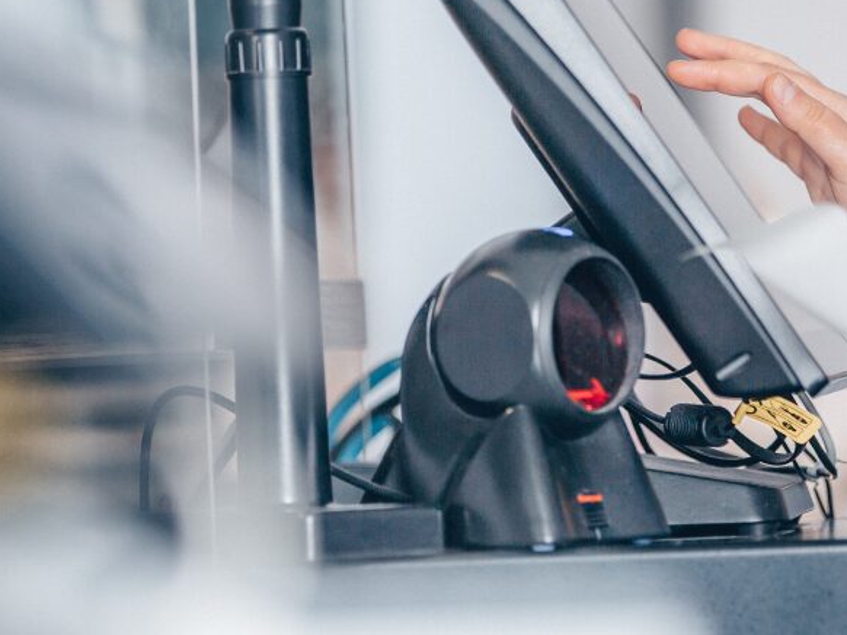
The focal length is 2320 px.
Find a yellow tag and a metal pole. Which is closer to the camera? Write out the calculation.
Yellow tag: pixel (780, 418), depth: about 120.3 cm
Metal pole: pixel (291, 230), depth: about 108.5 cm
Comparison: 108.5 < 120.3
Closer to the camera: metal pole
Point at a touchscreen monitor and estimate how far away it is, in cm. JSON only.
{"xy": [619, 142], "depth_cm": 109.3}
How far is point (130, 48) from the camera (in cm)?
112.7
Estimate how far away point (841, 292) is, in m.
0.906
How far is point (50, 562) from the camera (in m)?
1.057
